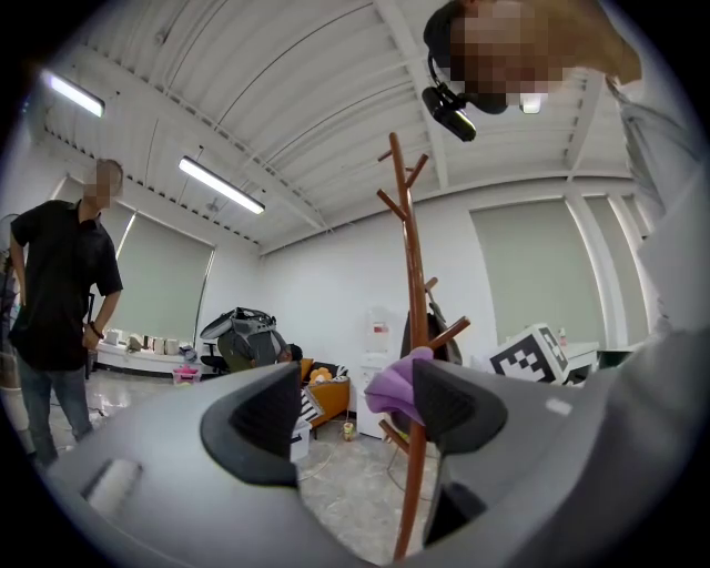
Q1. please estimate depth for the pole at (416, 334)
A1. 11.4 inches.

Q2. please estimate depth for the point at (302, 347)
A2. 90.6 inches.

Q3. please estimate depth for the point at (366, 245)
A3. 89.2 inches.

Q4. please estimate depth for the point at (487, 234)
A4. 63.4 inches.

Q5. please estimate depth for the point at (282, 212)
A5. 95.7 inches.

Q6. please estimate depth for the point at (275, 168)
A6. 65.2 inches.

